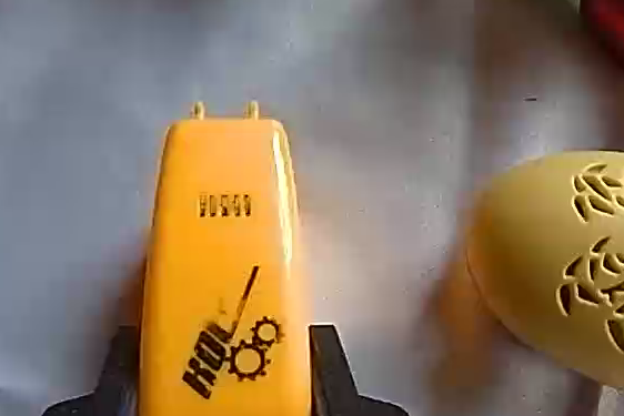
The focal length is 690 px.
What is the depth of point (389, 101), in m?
0.141
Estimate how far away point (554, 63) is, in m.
0.135
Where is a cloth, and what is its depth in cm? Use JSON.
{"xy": [27, 192], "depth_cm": 15.2}
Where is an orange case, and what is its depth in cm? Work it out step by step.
Pixel: (225, 324)
Opposite edges: (140, 321), (309, 321)
Size in pixels = 309 − 140 = 169 px
Actual size ≈ 2.6 cm
Depth = focal length × actual size / size in pixels = 690 × 2.6 / 169 = 10.6 cm
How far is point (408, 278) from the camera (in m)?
0.126
